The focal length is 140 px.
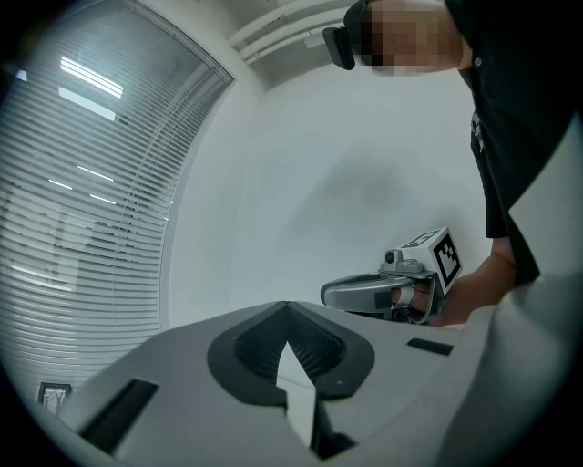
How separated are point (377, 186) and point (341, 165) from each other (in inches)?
6.48

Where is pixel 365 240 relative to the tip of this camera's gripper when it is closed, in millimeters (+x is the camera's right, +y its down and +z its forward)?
(230, -32, 297)

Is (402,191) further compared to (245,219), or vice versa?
(245,219)

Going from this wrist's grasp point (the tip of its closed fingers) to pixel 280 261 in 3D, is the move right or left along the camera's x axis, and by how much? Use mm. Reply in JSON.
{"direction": "left", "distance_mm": 51}

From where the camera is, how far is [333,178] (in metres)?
0.496

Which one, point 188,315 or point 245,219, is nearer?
point 188,315

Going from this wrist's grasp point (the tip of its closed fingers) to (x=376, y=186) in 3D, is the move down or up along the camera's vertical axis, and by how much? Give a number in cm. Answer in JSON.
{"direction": "up", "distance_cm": 21.6}

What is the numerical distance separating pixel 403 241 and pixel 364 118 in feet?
1.858

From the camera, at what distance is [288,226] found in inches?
21.38

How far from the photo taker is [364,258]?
0.398 m

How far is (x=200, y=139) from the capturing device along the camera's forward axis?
1.695 feet

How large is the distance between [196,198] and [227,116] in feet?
1.905

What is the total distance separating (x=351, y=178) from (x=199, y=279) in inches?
28.30

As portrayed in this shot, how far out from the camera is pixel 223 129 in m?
0.629

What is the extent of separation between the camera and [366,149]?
1.486ft

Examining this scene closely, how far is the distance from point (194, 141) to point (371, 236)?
835 mm

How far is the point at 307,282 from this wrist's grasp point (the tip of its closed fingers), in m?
0.376

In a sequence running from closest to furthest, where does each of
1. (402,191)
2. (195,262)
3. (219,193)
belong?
(402,191) < (195,262) < (219,193)

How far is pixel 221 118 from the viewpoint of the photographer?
2.002 ft

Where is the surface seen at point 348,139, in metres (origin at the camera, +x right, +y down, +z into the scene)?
(0.245, -0.404, 0.495)

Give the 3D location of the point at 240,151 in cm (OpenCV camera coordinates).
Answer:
(-31.0, -49.7, 73.7)

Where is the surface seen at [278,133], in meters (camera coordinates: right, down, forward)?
(-0.075, -0.588, 0.703)

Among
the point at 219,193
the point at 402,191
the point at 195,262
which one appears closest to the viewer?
the point at 402,191

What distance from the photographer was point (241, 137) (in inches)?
29.49

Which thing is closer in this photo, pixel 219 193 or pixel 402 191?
pixel 402 191

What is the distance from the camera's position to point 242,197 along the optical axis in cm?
70.1

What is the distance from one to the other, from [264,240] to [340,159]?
46.2cm
